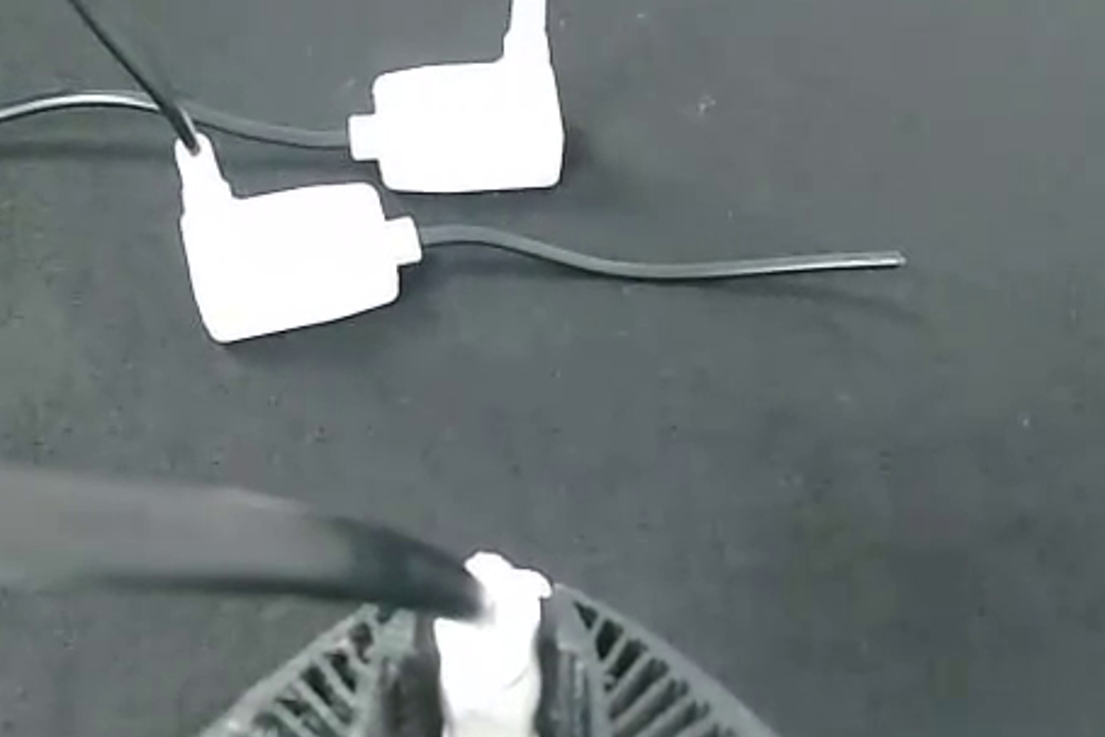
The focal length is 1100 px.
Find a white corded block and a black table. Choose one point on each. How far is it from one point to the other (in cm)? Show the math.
White corded block: pixel (295, 261), depth ≈ 26.4 cm
Black table: pixel (1018, 487), depth ≈ 26.9 cm
Offset in the image plane ≈ 18.3 cm
Depth offset = 26.9 − 26.4 = 0.5 cm
Distance = √(offset in the image plane² + depth offset²) = √(18.3² + 0.5²) = 18.3 cm
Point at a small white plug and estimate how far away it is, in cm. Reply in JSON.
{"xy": [490, 709], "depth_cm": 12.1}
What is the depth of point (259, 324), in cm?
26.8
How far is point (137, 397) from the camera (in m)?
0.263
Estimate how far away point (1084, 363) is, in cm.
28.2
